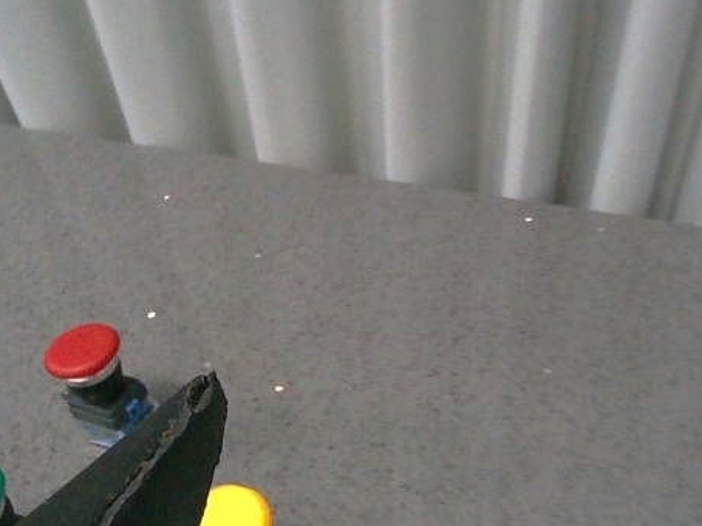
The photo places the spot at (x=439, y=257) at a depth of 50 centimetres.
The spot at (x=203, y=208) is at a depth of 58 centimetres.
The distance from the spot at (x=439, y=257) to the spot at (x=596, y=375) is 16 centimetres.
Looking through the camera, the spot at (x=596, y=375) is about 39 centimetres away.
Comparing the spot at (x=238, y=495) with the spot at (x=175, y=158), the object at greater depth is the spot at (x=175, y=158).
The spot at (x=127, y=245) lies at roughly 54 centimetres from the camera.
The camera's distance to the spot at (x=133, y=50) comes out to 62 centimetres.
